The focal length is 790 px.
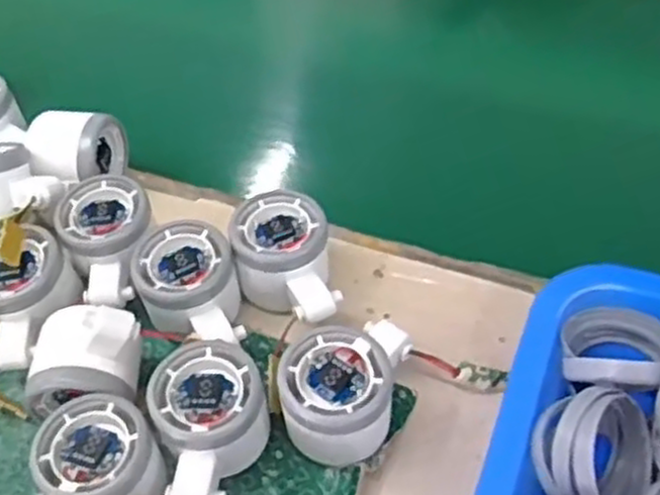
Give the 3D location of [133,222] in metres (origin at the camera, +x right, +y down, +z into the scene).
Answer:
(-0.121, -0.015, 0.480)

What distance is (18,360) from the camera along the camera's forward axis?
44.1 centimetres

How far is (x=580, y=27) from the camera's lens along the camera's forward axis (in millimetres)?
867

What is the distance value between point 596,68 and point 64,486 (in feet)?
2.625

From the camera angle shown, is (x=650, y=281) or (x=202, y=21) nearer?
(x=650, y=281)

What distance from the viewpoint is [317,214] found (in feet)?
1.555

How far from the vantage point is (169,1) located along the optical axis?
1.120 meters

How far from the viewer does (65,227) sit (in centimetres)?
47.9

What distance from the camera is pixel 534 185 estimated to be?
118.2 cm

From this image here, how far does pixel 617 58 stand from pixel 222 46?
1.776 feet

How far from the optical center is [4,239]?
18.09 inches

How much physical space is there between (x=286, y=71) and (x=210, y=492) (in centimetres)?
84.4

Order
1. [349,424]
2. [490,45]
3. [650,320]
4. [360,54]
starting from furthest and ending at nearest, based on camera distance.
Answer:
[360,54] > [490,45] > [650,320] > [349,424]

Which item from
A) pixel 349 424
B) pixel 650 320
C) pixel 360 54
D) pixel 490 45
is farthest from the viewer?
pixel 360 54

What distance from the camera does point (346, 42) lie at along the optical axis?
1.060 m

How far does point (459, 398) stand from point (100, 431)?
0.643ft

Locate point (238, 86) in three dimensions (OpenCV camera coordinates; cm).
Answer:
(-13.9, -24.4, 118.5)

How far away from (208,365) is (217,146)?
35.84 inches

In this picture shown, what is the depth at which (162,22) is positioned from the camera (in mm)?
1154

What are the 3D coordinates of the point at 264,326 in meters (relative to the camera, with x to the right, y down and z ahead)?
(-0.041, 0.049, 0.487)

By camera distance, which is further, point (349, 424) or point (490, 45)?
point (490, 45)

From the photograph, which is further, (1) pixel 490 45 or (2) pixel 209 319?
(1) pixel 490 45

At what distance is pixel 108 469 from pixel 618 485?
0.828 feet
